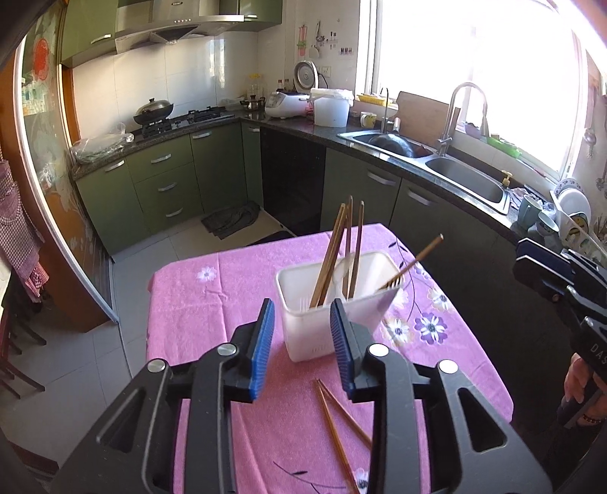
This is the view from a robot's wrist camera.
### Tell me: the white plastic utensil holder at pixel (x=303, y=334) or the pink tablecloth at pixel (x=212, y=288), which is nearer the camera?
white plastic utensil holder

### Which lies at a shorter distance from the camera: the double sink at pixel (x=455, y=174) or the surface at (x=145, y=106)?
double sink at pixel (x=455, y=174)

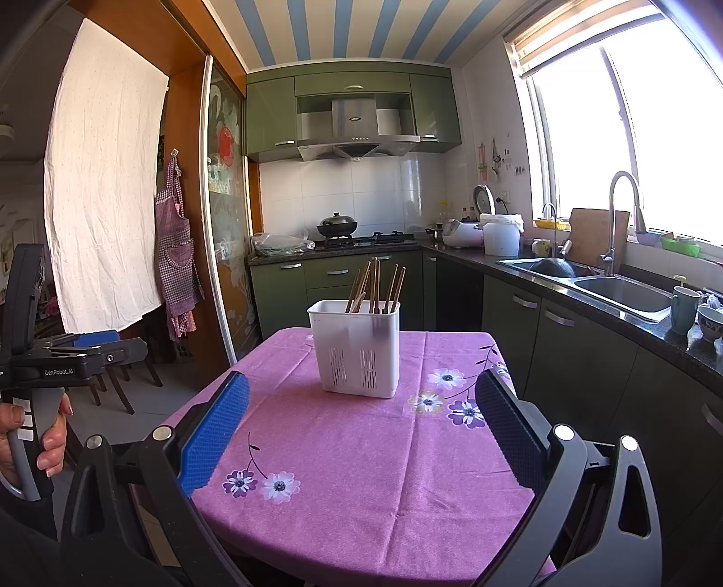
### Tell me: the white plastic utensil holder at pixel (x=357, y=348) or the surface at (x=256, y=343), which is nearer the camera?
white plastic utensil holder at pixel (x=357, y=348)

### Which lies at a shorter distance from the camera: the surface at (x=495, y=415) or the pink flowered tablecloth at pixel (x=362, y=452)?
surface at (x=495, y=415)

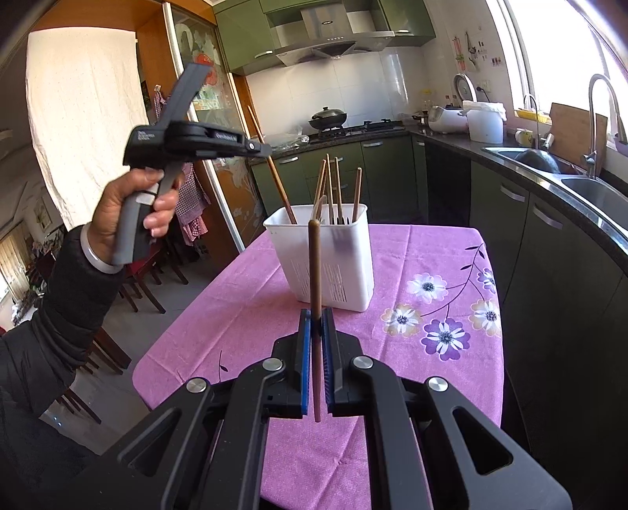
### Tell me: the pink flowered tablecloth at pixel (x=412, y=255) or the white slotted holder at pixel (x=334, y=271), which is nearer the camera?
white slotted holder

### Which lies at a shorter distance from the camera: the surface at (x=349, y=158) or the surface at (x=297, y=255)?
surface at (x=297, y=255)

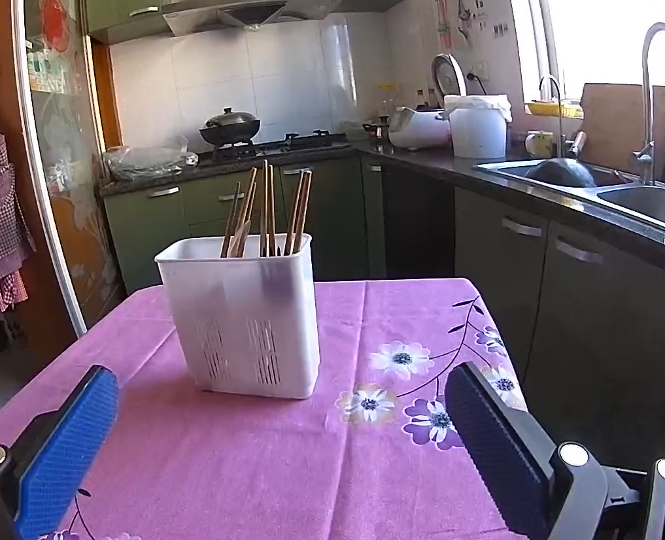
### Tell me: the surface at (x=11, y=416) or the surface at (x=165, y=176), which is nearer the camera?
surface at (x=11, y=416)

### Which lies at a shorter distance from the camera: the surface at (x=132, y=395) or the surface at (x=466, y=416)?
surface at (x=466, y=416)

